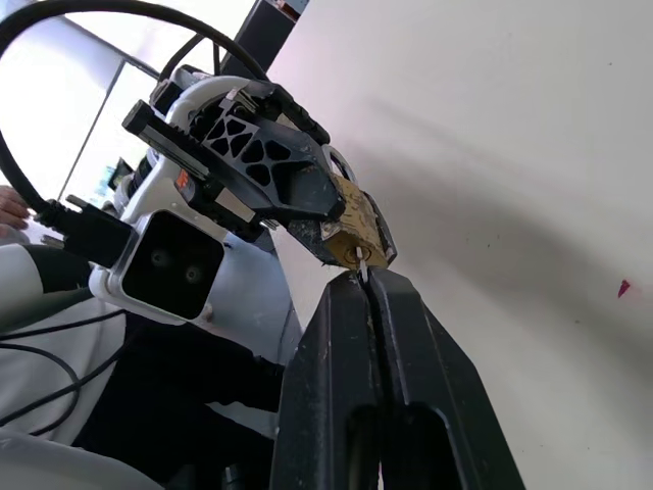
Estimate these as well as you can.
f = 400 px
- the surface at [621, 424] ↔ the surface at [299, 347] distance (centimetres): 13
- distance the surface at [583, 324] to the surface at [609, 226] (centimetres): 4
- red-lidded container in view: NO
